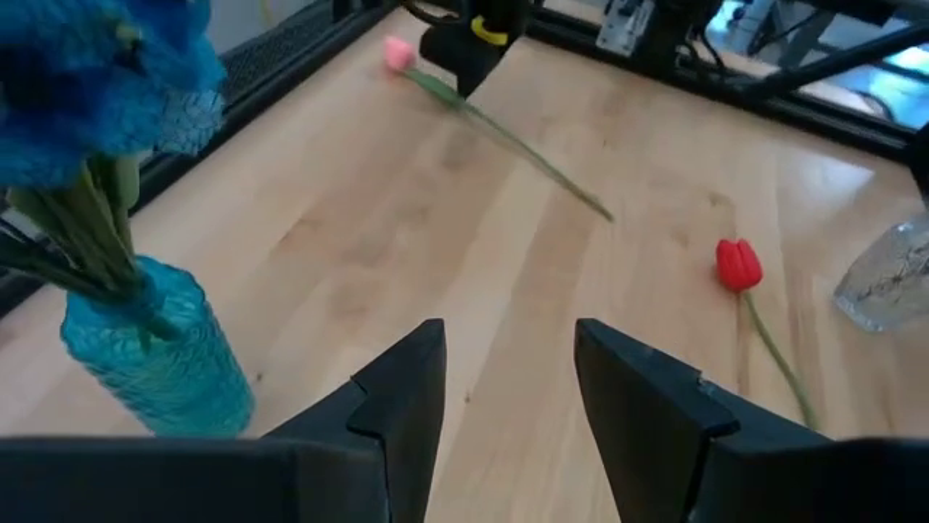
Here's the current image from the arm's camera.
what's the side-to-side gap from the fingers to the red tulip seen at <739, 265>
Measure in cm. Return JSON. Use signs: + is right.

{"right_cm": 22.5}

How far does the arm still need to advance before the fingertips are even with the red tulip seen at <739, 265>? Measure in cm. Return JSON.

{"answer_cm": 28.8}

